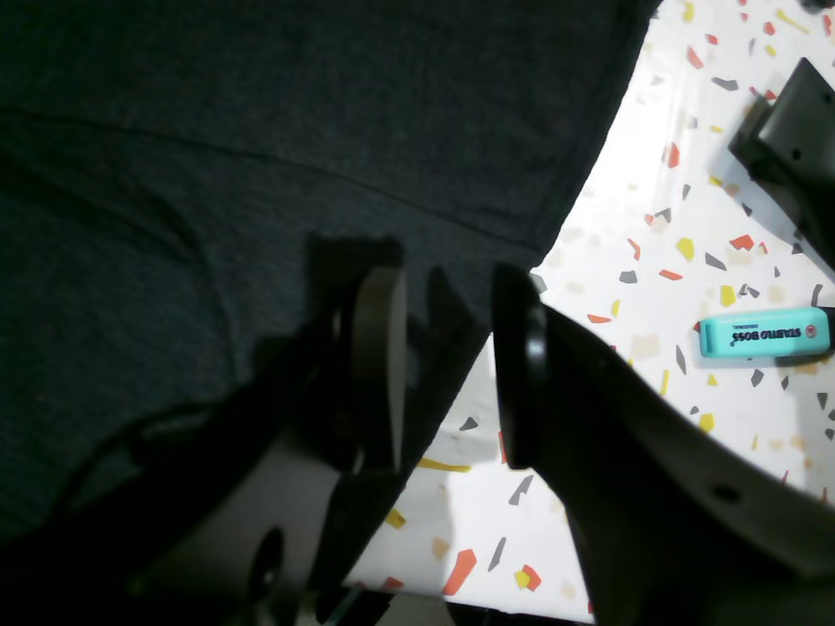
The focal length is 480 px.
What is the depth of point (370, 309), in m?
0.09
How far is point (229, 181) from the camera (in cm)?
18.6
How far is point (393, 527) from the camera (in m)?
0.20
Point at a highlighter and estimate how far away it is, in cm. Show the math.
Position in the image: (811, 329)
Edges: (779, 310), (783, 356)
Apparent span = sqrt((783 - 779)^2 + (356 - 310)^2) = 46 px
Real span: about 2.4 cm
Depth = focal length * real span / apparent span = 480 * 2.4 / 46 = 25.0 cm
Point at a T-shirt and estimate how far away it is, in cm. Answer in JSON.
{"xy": [203, 155], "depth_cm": 18.4}
